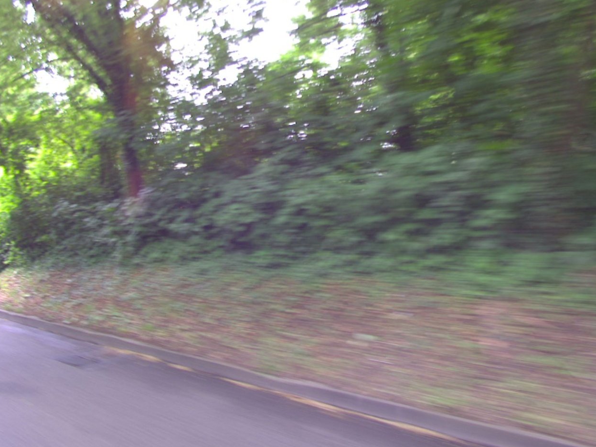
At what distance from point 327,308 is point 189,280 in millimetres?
3299

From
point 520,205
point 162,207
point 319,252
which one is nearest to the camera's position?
point 520,205

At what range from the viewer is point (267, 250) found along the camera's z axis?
8.34m

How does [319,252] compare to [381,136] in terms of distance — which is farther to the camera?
[381,136]

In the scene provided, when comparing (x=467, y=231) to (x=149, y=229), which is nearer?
(x=467, y=231)

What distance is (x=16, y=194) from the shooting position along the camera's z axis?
1400 cm

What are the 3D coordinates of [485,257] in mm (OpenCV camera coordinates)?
(2378, 419, 6237)

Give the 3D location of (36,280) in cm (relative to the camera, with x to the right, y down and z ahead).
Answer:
(-704, 148, 1229)

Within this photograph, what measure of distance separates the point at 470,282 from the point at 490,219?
916 millimetres

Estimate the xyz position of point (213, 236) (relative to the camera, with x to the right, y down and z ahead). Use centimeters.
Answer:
(-178, 27, 990)

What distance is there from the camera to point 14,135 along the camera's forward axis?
13220 mm

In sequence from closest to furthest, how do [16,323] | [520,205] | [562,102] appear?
1. [562,102]
2. [520,205]
3. [16,323]

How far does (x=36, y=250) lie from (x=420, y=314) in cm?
1264

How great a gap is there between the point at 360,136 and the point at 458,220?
378 cm

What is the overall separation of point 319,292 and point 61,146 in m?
12.7

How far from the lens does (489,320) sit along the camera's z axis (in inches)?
205

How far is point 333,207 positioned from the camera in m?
7.47

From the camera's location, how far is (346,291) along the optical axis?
6.67m

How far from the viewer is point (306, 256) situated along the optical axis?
788cm

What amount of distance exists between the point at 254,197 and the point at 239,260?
115 cm

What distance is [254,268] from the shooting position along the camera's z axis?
26.9 feet

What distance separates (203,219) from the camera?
9.59m

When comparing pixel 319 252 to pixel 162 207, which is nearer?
pixel 319 252
